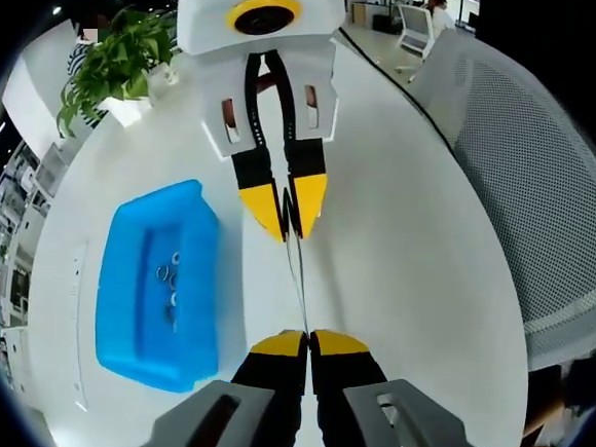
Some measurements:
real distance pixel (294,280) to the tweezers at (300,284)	0.6 cm
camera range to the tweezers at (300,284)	16.6 cm
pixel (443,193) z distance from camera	18.6 cm
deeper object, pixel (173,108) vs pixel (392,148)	pixel (173,108)
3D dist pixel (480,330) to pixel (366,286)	11.5 cm
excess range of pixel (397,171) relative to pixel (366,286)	5.0 cm
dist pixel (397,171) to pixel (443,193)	5.5 cm
